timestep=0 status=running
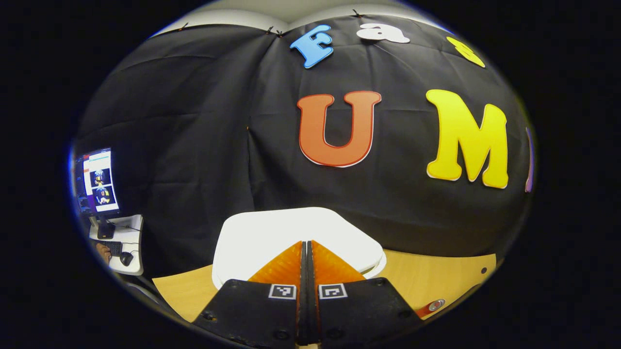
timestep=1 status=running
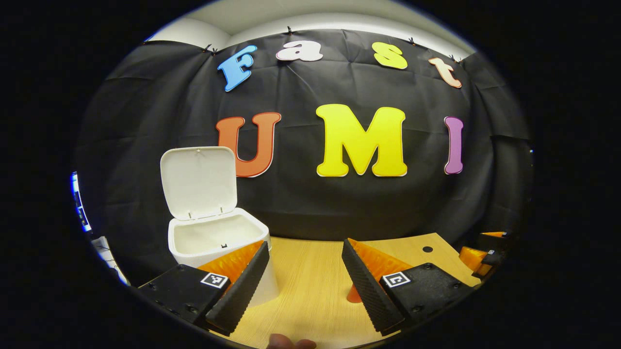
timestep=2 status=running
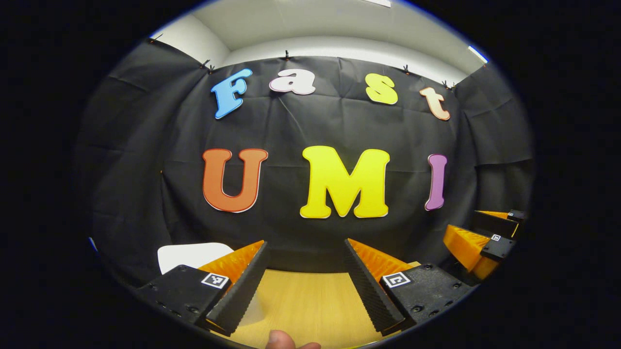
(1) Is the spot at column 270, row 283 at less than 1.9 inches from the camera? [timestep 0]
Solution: no
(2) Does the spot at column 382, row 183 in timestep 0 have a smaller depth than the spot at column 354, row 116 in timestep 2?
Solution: yes
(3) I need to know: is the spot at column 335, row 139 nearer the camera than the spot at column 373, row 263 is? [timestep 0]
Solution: no
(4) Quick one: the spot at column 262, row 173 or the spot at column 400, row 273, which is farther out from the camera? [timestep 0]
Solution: the spot at column 262, row 173
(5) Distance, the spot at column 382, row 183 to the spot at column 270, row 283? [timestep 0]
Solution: 17.3 inches
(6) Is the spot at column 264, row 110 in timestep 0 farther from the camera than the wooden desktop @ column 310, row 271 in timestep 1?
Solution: yes
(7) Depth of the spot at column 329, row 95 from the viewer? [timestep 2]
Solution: 23.5 inches
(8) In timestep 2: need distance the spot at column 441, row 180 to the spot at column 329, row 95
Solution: 27.5 inches
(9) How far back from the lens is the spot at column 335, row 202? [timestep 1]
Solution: 22.7 inches
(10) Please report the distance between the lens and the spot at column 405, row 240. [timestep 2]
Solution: 22.2 inches
